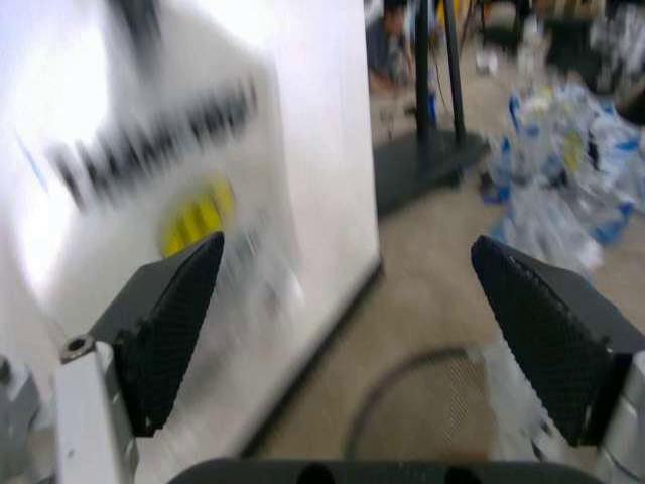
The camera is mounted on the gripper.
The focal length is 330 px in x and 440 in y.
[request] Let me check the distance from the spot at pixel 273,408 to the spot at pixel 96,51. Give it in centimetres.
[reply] Around 51.0 centimetres, point to point.
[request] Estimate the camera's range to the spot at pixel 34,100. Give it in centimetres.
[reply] Looks like 25.9 centimetres.
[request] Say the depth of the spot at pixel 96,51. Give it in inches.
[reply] Maybe 11.2 inches.
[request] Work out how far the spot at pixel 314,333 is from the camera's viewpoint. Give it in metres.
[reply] Roughly 0.725 metres.
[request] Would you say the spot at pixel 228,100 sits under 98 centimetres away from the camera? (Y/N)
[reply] Y
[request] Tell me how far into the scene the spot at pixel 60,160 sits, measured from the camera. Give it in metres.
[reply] Maybe 0.267 metres.
